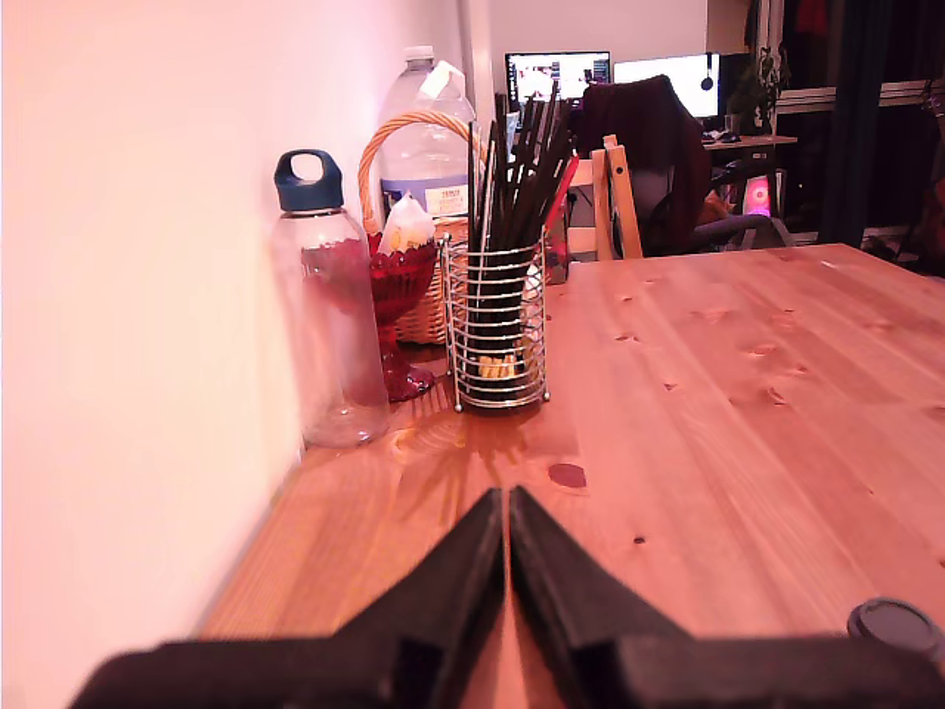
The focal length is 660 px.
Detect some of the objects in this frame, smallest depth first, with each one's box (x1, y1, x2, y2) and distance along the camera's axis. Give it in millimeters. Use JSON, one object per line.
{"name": "black round cap", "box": [275, 149, 344, 213], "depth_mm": 498}
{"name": "clear water bottle", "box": [272, 149, 388, 448], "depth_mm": 505}
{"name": "metal wire utensil holder", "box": [441, 233, 551, 412], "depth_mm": 588}
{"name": "red glass bowl", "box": [369, 235, 437, 402], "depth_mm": 642}
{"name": "wicker basket", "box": [357, 111, 470, 344], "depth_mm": 799}
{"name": "clear water bottle", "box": [379, 46, 474, 217], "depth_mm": 836}
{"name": "wooden chair", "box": [567, 136, 642, 260], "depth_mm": 1548}
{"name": "black office chair", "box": [574, 75, 791, 256], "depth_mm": 1747}
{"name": "computer monitor", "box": [505, 52, 611, 109], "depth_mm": 3174}
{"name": "computer monitor", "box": [614, 53, 719, 118], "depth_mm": 3550}
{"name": "green potted plant", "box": [726, 46, 790, 134], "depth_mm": 3554}

